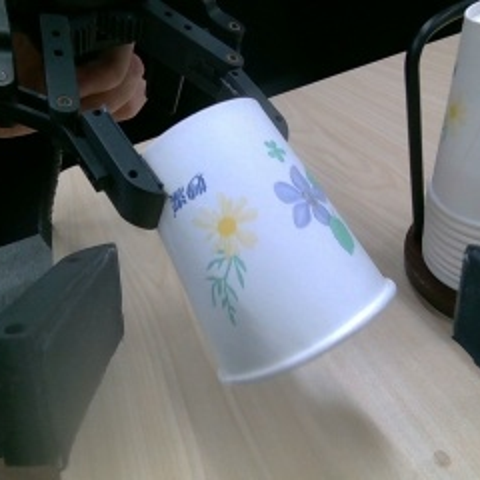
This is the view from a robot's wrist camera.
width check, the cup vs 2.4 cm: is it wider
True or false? true
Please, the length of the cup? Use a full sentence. The length of the cup is about 8.2 cm.
